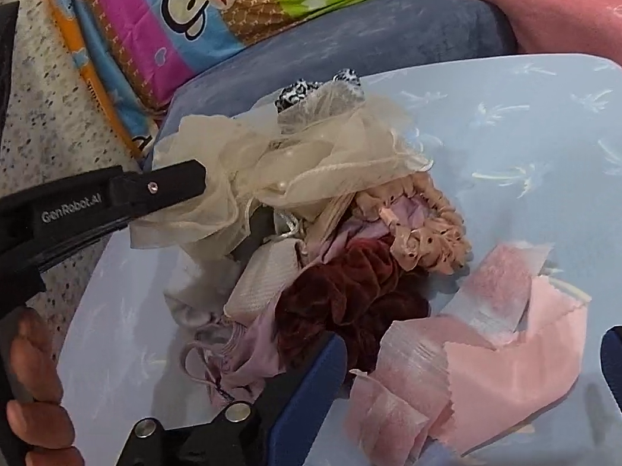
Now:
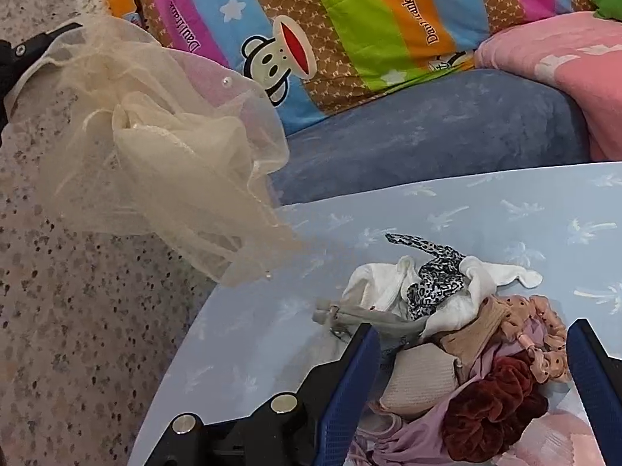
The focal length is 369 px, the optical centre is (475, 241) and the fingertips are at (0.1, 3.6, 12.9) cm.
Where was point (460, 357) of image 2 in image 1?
[305, 240]
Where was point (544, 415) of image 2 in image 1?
[417, 319]
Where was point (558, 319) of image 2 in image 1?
[444, 200]
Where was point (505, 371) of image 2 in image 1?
[353, 251]
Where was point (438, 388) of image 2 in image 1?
[280, 282]
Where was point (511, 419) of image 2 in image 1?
[370, 323]
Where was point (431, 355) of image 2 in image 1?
[280, 246]
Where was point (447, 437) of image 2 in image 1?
[277, 343]
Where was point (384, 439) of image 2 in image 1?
[227, 355]
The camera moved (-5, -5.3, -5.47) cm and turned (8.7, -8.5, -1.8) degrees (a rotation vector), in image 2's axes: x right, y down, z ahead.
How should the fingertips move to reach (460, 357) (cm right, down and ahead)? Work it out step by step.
Same point in image 1: (305, 240)
Lens distortion: too large to triangulate
Depth ≈ 24.1 cm
Right of the camera ≈ -1.0 cm
Down from the camera ≈ 7.8 cm
From the fingertips = (right, down, depth) − fingertips = (-1.0, 7.8, 24.1) − (0.1, 3.6, 12.9) = (-1.1, 4.2, 11.2) cm
Between the fingers? no
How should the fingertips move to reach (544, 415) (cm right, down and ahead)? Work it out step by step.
Same point in image 1: (417, 319)
Lens distortion: too large to triangulate
Depth ≈ 23.4 cm
Right of the camera ≈ 4.8 cm
Down from the camera ≈ 12.2 cm
From the fingertips = (right, down, depth) − fingertips = (4.8, 12.2, 23.4) − (0.1, 3.6, 12.9) = (4.7, 8.6, 10.5) cm
Between the fingers? no
